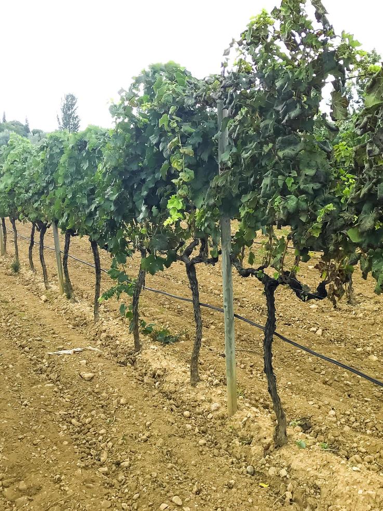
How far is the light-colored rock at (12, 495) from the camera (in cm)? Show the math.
Opposite edges: (3, 488), (14, 501)
Real span ≈ 12.9 cm
Apparent span = sqrt((14 - 3)^2 + (501 - 488)^2) = 17 px
Focal length ≈ 430 px
Distance from the camera = focal length * real span / apparent span = 430 * 12.9 / 17 = 326.3 cm
